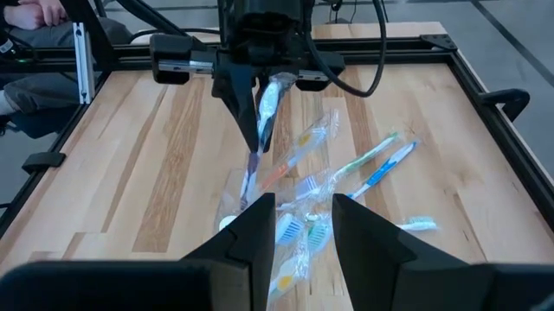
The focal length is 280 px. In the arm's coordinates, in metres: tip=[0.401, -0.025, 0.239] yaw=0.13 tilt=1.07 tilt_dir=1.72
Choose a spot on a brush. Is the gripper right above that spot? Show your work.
Brush: at (267, 107)
Spot straight below the gripper: below the image
Offset right in the image ≈ -0.022 m
Offset up in the image ≈ 0.137 m
Image right, in the arm's axes = (cos(yaw), sin(yaw)) = (cos(0.13), sin(0.13)) = (0.992, 0.130)
Image up, in the arm's axes = (-sin(yaw), cos(yaw)) = (-0.130, 0.992)
Move = offset right × image right + offset up × image up = -0.022 × (0.992, 0.130) + 0.137 × (-0.130, 0.992) = (-0.040, 0.133) m
Target = tip + move = (0.401, -0.025) + (-0.040, 0.133) = (0.361, 0.108) m
Length of the move = √((-0.040)² + 0.133²) = 0.139 m
Lined up (within 0.02 m)? 0.139 ≥ 0.02, so no
